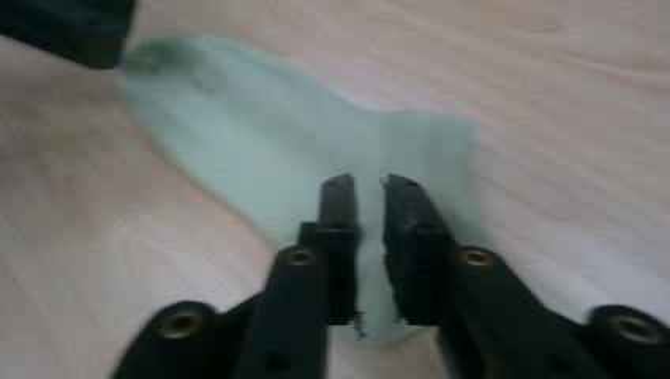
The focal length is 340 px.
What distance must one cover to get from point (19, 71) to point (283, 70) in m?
0.179

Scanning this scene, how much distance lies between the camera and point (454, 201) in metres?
0.134

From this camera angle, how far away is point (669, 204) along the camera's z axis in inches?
5.34

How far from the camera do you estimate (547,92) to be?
162mm

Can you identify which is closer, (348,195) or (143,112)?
(348,195)

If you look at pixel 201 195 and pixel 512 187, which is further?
pixel 201 195

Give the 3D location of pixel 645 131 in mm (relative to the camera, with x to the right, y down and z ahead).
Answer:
(135, -25, 148)

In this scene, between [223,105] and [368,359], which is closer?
[368,359]

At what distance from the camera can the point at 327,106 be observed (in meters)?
0.172

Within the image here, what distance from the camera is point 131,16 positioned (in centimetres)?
14.1

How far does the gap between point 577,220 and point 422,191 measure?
0.282ft

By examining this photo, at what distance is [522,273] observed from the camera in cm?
13.3

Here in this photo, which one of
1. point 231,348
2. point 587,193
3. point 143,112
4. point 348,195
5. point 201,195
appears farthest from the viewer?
point 143,112

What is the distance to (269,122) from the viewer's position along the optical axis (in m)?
0.171

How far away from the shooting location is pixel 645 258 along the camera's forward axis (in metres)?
0.129

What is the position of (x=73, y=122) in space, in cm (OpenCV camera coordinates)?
(-15.1, -3.9, 19.7)

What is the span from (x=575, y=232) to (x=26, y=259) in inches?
9.81

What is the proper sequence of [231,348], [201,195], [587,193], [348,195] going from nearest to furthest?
[231,348] → [348,195] → [587,193] → [201,195]

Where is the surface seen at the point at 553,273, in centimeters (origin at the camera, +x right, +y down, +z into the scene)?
(8.5, 3.3, 13.1)

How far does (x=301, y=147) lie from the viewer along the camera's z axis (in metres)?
0.163

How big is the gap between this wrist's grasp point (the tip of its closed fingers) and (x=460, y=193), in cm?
4.7

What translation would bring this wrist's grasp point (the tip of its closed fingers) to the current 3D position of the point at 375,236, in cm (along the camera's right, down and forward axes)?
(0.7, 1.1, 1.8)

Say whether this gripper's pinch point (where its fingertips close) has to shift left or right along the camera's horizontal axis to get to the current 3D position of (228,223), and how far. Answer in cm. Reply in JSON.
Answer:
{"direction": "left", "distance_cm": 5.8}

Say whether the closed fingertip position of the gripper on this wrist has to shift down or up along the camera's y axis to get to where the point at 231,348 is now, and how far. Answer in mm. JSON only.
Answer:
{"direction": "down", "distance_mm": 22}

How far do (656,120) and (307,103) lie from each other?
0.157 meters

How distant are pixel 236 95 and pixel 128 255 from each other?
0.093 metres

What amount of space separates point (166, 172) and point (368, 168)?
10.3cm
